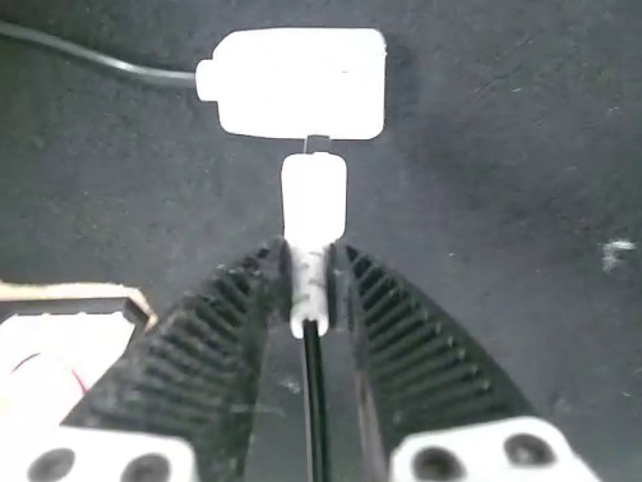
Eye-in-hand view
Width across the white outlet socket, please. 3.2 cm, roughly.
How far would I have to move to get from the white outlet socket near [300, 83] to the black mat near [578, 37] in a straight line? About 8.5 cm apart.
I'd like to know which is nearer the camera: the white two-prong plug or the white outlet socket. It's the white two-prong plug.
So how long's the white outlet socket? Around 5.8 cm, longest side.
